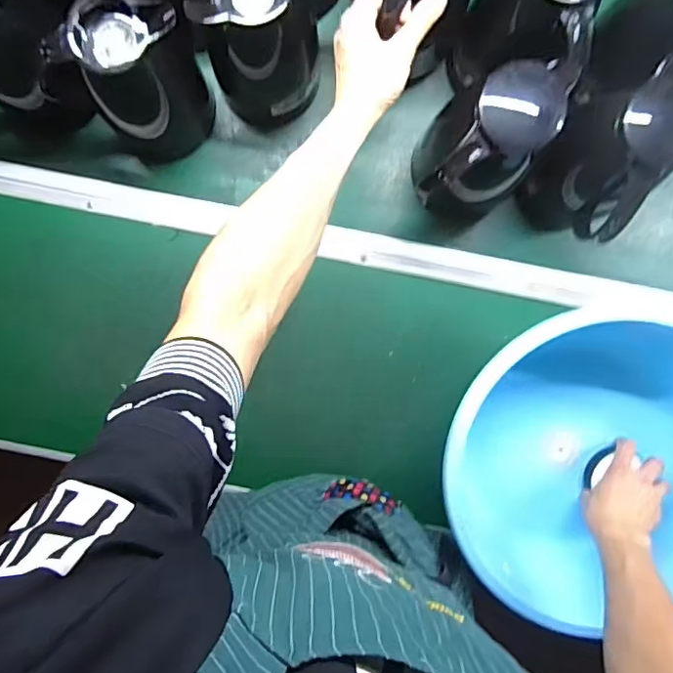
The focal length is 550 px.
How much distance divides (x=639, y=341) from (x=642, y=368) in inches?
1.47

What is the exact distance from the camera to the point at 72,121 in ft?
2.246

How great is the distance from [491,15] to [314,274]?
1.120ft

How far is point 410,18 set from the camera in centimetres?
51.8

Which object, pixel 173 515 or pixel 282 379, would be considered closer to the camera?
pixel 173 515

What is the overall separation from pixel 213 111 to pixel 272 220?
39.1 cm

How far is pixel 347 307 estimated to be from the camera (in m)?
0.721

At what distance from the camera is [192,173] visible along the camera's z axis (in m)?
0.740

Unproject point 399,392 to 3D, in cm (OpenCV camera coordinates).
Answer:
(8.2, 7.5, 73.0)

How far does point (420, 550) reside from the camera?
59.0 centimetres

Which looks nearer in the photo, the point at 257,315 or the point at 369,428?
the point at 257,315

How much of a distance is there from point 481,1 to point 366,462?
55.0 centimetres

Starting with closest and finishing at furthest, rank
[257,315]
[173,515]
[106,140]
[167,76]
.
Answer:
[173,515] < [257,315] < [167,76] < [106,140]

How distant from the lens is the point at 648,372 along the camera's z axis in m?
0.704

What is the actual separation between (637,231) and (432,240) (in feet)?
0.871

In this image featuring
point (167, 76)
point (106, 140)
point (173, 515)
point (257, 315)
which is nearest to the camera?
point (173, 515)

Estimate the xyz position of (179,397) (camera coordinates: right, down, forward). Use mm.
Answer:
(-86, 33, 294)

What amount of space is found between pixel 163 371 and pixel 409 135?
0.536 meters

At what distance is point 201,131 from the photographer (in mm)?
724

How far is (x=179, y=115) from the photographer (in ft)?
2.178

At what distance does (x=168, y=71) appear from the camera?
602 millimetres

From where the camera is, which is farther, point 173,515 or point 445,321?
point 445,321

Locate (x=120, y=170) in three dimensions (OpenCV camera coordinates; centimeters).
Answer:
(-29.5, -22.6, 74.5)
